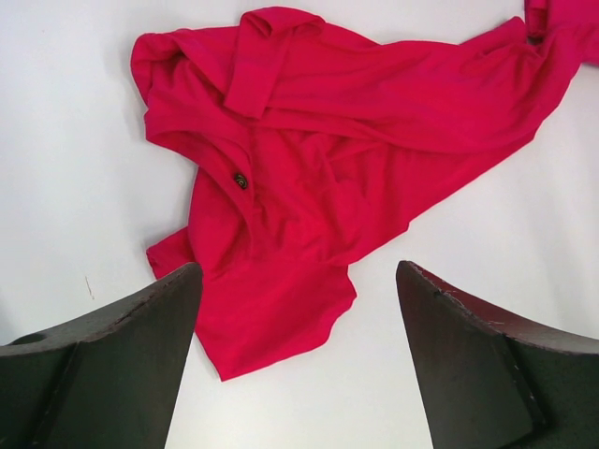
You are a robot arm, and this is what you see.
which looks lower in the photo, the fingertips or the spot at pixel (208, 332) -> The spot at pixel (208, 332).
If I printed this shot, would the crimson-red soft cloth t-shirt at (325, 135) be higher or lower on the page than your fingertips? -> Higher.
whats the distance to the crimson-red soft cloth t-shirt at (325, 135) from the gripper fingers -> Approx. 28.3cm.
